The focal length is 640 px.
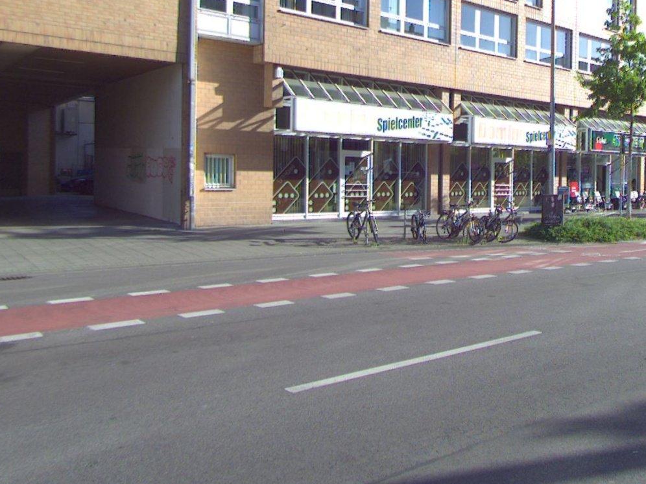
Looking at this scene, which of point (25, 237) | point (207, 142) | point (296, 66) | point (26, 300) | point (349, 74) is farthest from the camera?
point (349, 74)

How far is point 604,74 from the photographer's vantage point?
64.0 feet

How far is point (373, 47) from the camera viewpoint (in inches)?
821

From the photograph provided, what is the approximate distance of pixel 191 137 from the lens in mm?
17641

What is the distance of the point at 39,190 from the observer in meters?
31.6

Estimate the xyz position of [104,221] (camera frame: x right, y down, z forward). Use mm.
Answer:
(-5823, -572, 18081)

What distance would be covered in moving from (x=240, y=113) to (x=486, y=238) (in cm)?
806

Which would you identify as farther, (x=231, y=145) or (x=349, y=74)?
(x=349, y=74)

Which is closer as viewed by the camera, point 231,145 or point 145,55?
point 145,55

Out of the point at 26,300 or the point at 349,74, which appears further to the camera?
the point at 349,74

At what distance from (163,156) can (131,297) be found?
10622 millimetres

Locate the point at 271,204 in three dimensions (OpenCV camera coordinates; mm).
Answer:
(-1546, -1137, 20071)

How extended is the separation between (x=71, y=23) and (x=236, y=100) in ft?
16.2

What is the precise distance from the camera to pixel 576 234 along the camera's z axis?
17.6m

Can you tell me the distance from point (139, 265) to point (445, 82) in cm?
1444

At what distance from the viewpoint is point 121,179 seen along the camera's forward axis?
21.9 m

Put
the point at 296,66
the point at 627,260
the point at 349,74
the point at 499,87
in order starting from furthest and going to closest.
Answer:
the point at 499,87 → the point at 349,74 → the point at 296,66 → the point at 627,260

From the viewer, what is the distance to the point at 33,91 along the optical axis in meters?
26.4

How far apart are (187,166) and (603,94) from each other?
43.7 ft

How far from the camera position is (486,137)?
2360 centimetres

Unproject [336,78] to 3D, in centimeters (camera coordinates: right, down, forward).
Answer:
(50, -558, 2255)

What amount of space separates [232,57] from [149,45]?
8.92ft

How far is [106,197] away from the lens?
23477mm
